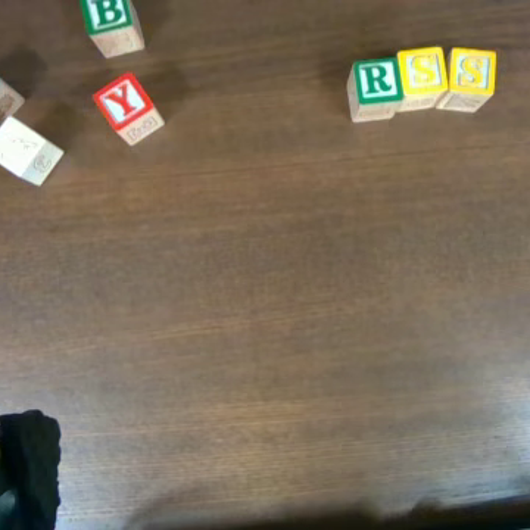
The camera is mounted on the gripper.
Query: If a scanner swept across the photo starting from its right edge, which would it reach first, the yellow-faced wooden cube at pixel (473, 64) or the red-edged cube at pixel (122, 100)?
Result: the yellow-faced wooden cube
Query: If this image were displayed normally, would the red-edged cube at pixel (122, 100) show up on the left or right half?
Result: left
